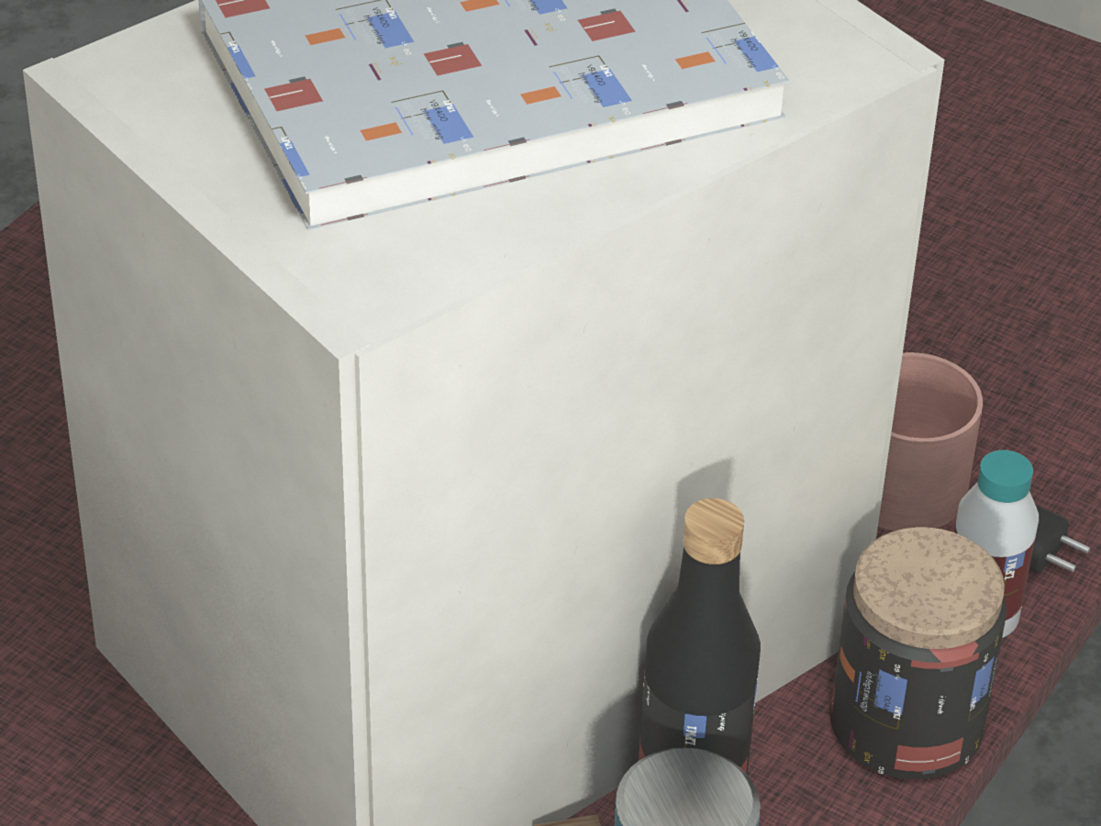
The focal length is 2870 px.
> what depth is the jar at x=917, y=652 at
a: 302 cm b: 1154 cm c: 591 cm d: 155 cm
d
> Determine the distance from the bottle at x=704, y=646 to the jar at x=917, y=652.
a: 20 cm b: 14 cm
b
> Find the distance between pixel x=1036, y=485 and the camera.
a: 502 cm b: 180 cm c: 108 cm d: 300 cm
b
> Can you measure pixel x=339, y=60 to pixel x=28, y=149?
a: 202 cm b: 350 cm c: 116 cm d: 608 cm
a
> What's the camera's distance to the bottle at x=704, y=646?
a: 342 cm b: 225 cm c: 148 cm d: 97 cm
c
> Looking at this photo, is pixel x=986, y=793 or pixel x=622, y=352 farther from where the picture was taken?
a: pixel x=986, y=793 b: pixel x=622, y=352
a
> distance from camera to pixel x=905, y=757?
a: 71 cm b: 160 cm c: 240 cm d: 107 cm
b
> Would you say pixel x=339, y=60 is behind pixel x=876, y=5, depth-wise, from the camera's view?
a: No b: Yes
a
